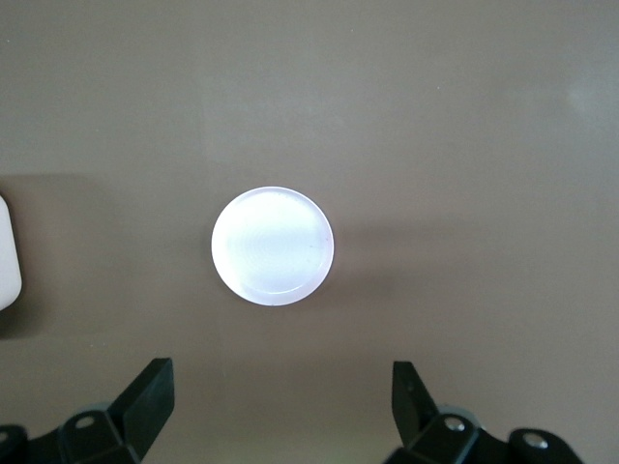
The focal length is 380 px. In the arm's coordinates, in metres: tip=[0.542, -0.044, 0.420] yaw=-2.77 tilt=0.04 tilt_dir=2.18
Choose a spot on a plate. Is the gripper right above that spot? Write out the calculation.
Plate: pixel (272, 244)
Where the gripper would land: (299, 231)
Gap right in the picture ~ -0.044 m
Gap up in the picture ~ -0.019 m
Picture right, in the arm's axes = (cos(yaw), sin(yaw)) = (cos(-2.77), sin(-2.77)) = (-0.932, -0.363)
Picture up, in the arm's axes = (-sin(yaw), cos(yaw)) = (0.363, -0.932)
Move = gap right * picture right + gap up * picture up = -0.044 * (-0.932, -0.363) + (-0.019) * (0.363, -0.932) = (0.034, 0.034) m
Target = tip + move = (0.542, -0.044) + (0.034, 0.034) = (0.576, -0.010) m
Length of the move = sqrt(0.034**2 + 0.034**2) = 0.048 m
Lined up (within 0.02 m)? 0.048 >= 0.02, so no
